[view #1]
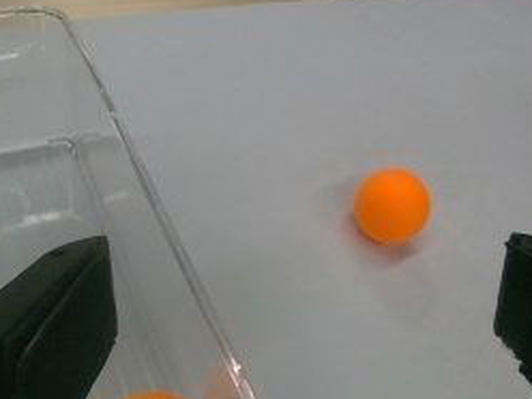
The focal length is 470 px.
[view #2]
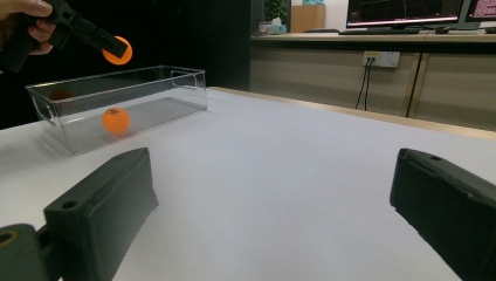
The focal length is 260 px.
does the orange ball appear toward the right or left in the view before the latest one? Right
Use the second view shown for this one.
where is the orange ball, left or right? Left
